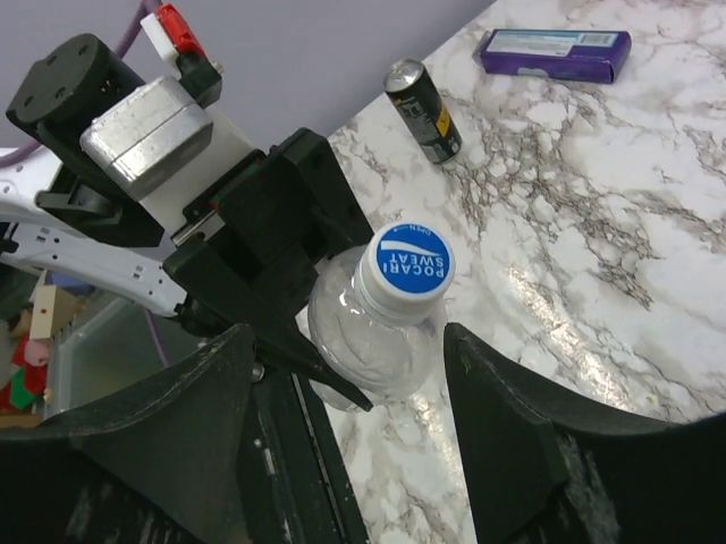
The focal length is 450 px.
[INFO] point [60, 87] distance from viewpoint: 0.210 m.
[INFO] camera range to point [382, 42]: 0.755 m.
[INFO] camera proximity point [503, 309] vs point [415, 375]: Point [415, 375].
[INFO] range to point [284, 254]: 0.245 m.
